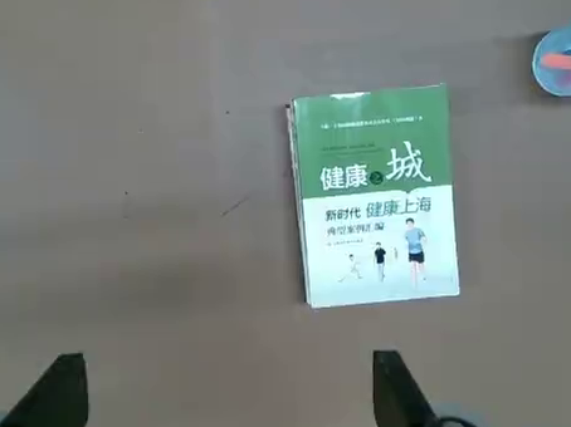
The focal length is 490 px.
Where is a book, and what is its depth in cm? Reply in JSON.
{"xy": [372, 160], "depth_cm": 54.5}
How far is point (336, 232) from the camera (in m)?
0.551
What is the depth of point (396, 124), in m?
0.542
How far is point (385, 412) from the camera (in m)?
0.124
